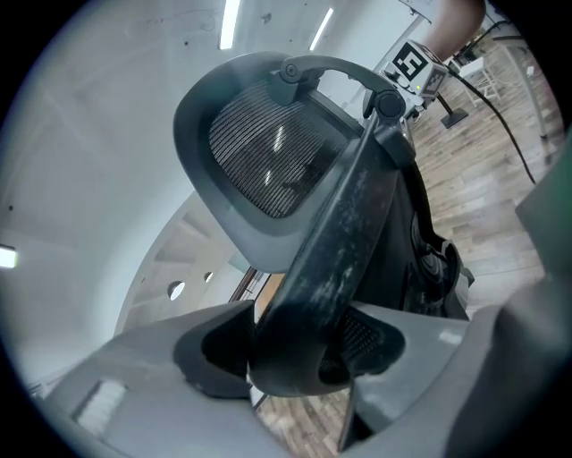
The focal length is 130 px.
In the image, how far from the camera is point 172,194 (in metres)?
1.40

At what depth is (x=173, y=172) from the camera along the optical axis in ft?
4.77

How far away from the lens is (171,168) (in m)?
1.45

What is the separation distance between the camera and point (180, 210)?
4.741ft

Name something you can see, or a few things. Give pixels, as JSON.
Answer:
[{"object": "mesh headrest", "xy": [267, 151]}]

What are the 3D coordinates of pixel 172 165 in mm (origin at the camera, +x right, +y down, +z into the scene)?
(-1639, -912, 1465)

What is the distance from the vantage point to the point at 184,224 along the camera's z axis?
4.05 metres

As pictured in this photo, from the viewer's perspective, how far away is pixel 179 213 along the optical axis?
144.5cm

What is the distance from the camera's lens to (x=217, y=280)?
223.31 inches

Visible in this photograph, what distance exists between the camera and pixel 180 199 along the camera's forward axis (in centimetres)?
142.2
